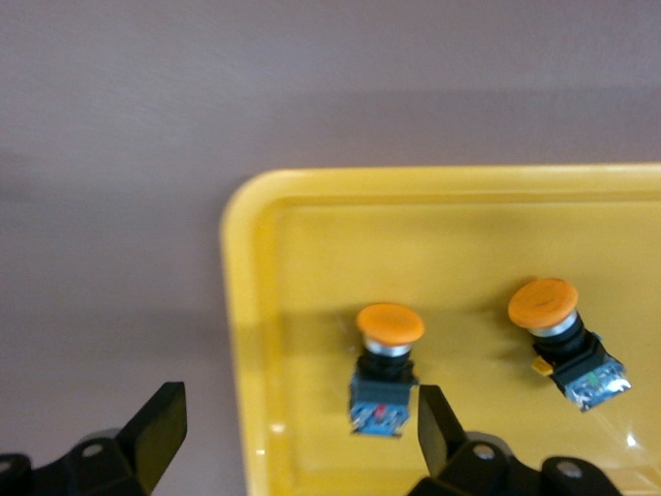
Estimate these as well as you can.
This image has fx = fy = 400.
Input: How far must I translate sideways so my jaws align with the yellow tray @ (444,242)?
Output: 0.082 m right
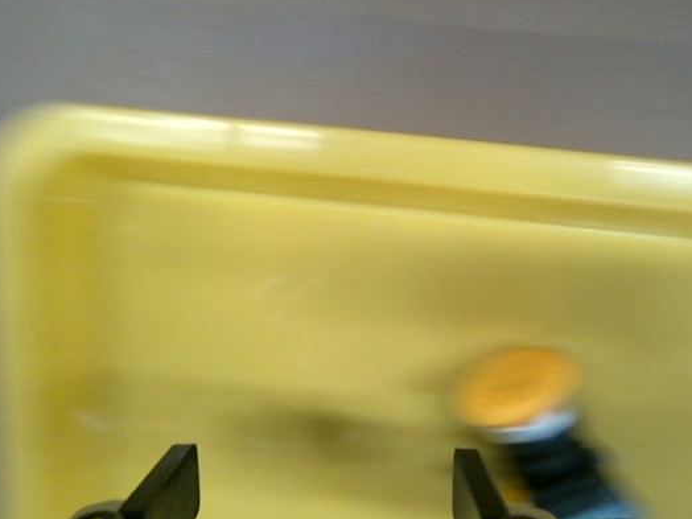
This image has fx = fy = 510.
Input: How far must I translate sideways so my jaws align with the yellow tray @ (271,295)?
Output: 0.025 m left
